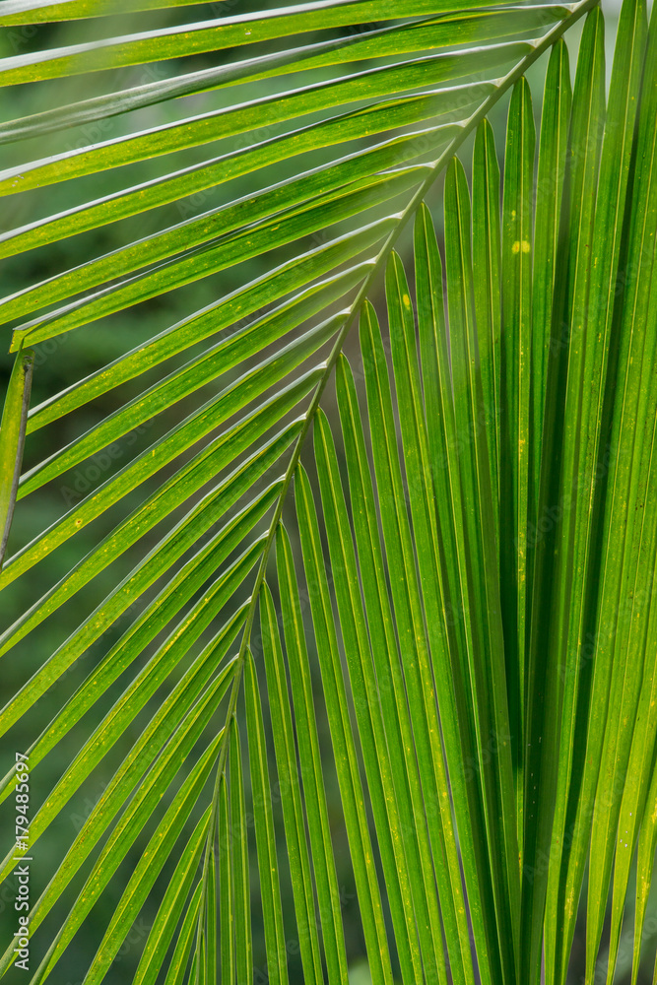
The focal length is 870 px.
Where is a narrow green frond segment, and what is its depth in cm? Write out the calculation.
Location: (517, 410)
Edge pixels: (523, 79), (523, 829)
Span in the image = 829 − 79 = 750 px
Real span ≈ 40.0 cm
Distance = focal length × real span / span in the image = 870 × 40.0 / 750 = 46.4 cm
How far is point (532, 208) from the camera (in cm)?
46.0
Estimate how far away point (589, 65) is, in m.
0.42
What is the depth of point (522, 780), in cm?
45.5
